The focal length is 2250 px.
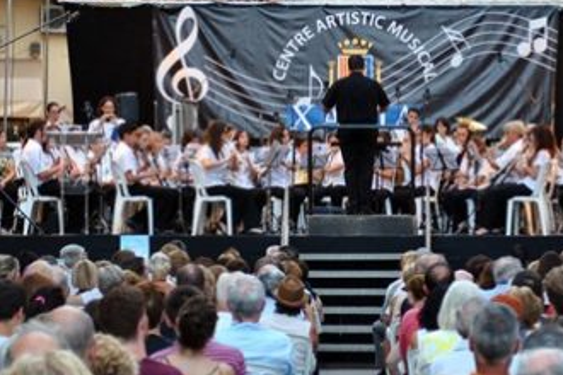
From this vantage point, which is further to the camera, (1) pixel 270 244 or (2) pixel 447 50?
(2) pixel 447 50

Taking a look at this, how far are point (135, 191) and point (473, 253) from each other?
4750 millimetres

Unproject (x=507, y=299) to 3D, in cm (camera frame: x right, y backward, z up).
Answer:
(131, -1296, -65)

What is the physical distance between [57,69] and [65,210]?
20730 mm

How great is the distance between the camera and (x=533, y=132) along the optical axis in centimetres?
2654

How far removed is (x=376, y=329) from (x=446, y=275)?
14.6ft

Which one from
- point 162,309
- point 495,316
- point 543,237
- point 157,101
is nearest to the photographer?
point 495,316

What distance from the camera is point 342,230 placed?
26.0 meters

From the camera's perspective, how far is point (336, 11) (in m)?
35.5

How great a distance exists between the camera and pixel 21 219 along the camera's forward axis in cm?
2882

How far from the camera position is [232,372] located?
1129 cm

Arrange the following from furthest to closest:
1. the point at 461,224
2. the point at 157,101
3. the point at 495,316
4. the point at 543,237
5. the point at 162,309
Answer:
the point at 157,101, the point at 461,224, the point at 543,237, the point at 162,309, the point at 495,316

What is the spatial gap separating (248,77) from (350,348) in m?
11.7

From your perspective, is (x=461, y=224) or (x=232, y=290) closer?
(x=232, y=290)

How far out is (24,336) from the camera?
8937 millimetres

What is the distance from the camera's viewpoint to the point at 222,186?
27.2 meters

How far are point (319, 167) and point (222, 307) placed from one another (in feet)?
45.9

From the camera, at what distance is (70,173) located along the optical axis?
27582 mm

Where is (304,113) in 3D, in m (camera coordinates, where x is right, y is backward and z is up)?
(0.35, -34.58, 1.14)

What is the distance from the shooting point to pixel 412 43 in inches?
1395

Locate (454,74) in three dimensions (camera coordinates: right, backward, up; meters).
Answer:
(2.73, -35.34, 1.79)

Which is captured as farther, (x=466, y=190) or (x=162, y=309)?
(x=466, y=190)

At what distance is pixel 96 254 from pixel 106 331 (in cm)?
1428
